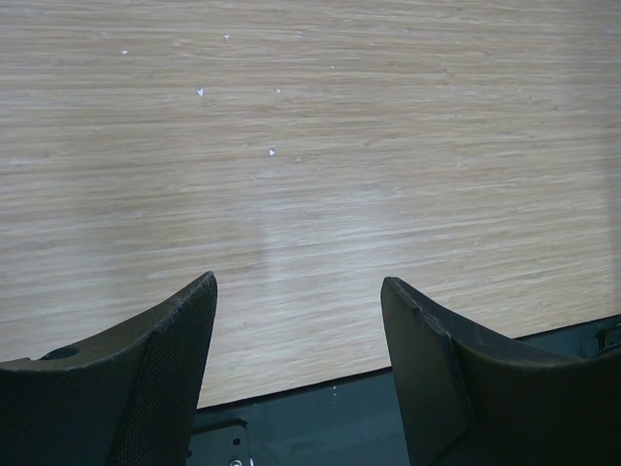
Q1. Estimate the camera's range to pixel 536,135.
(1) 18 centimetres (2) 27 centimetres (3) 62 centimetres (4) 41 centimetres
A1. 4

Q2. Length of the straight line joining pixel 262,220 and pixel 536,135?
(1) 66 centimetres (2) 139 centimetres (3) 31 centimetres
A2. 3

Q3. Tell me how far it is between pixel 344,132 and pixel 328,270.
(1) 3 centimetres (2) 7 centimetres (3) 2 centimetres (4) 13 centimetres
A3. 4

Q4. I need to know if pixel 262,220 is closer than 60 centimetres to the camera.
(1) No (2) Yes
A4. 2

Q5. distance from pixel 225,272 to pixel 27,334?
(1) 15 centimetres (2) 11 centimetres
A5. 1

